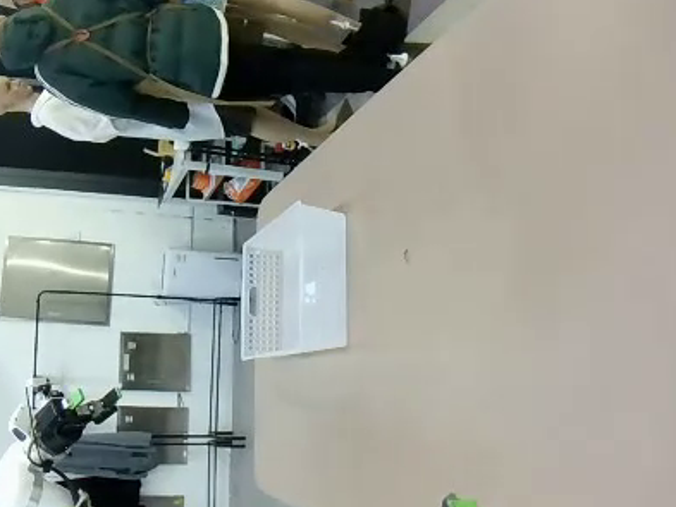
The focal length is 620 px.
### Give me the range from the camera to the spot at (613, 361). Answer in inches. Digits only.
17.2

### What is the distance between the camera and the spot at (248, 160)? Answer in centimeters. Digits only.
327.7

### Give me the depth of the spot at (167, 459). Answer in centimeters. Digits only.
395.0

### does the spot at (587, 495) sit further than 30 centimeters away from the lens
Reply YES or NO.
YES

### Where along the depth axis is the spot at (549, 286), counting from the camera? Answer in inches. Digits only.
20.2

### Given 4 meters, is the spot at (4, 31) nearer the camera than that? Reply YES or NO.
YES

